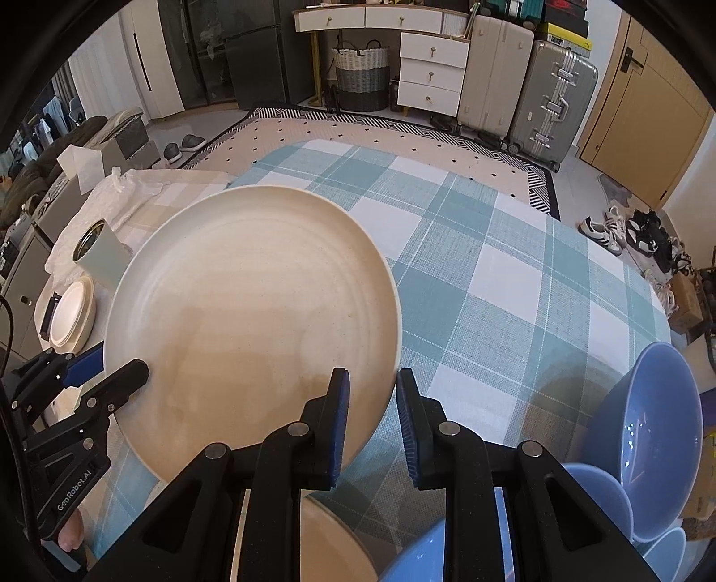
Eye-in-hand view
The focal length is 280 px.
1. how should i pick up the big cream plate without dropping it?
grip it firmly by the rim on both sides and keep it steady as you lift.
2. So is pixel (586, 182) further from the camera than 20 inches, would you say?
Yes.
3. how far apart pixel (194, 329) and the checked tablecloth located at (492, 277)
Approx. 10 inches.
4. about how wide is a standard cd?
about 12 centimetres across
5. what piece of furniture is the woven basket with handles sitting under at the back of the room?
desk
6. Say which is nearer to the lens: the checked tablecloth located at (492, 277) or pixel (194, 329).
Pixel (194, 329).
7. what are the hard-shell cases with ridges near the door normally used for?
they're suitcases, used for carrying clothes and belongings when travelling.
